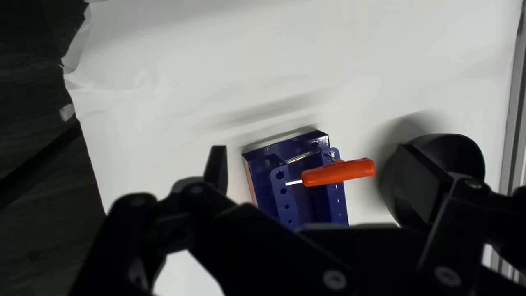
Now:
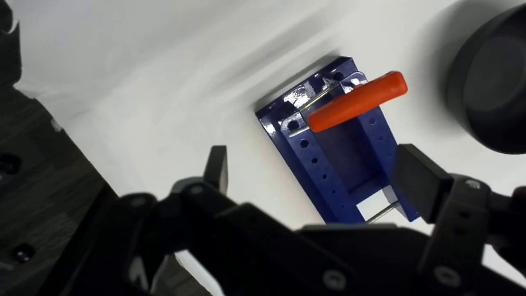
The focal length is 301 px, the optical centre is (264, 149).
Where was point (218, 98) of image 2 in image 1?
[217, 134]
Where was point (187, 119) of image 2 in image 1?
[185, 142]
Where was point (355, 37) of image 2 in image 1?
[330, 120]
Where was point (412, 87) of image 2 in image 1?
hidden
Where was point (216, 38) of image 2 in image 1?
[231, 87]
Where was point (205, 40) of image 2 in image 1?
[222, 86]
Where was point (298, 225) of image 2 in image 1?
hidden
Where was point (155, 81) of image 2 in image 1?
[169, 104]
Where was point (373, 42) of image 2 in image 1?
[341, 128]
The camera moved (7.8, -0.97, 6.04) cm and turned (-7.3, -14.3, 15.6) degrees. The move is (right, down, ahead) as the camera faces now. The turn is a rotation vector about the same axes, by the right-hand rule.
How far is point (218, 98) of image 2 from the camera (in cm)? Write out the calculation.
Same point in image 1: (217, 134)
Lens distortion: small
Corrected for the turn = (217, 134) rotated by (7.3, 14.3, -15.6) degrees = (284, 99)
Disparity in x = 284 - 218 = 66 px
Pixels from centre = 284 - 264 = 20 px
Depth = (focal length × move right - pixels from centre × move ahead) / disparity = (301 × 7.8 - 20 × 6.04) / 66 = (2347.8 - 120.8) / 66 = 2227 / 66 = 33.7 cm
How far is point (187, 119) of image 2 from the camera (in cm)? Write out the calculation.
Same point in image 1: (185, 142)
Lens distortion: small
Corrected for the turn = (185, 142) rotated by (7.3, 14.3, -15.6) degrees = (257, 115)
Disparity in x = 257 - 187 = 70 px
Pixels from centre = 257 - 264 = -7 px
Depth = (focal length × move right - pixels from centre × move ahead) / disparity = (301 × 7.8 - (-7) × 6.04) / 70 = (2347.8 - (-42.28)) / 70 = 2390.08 / 70 = 34.1 cm
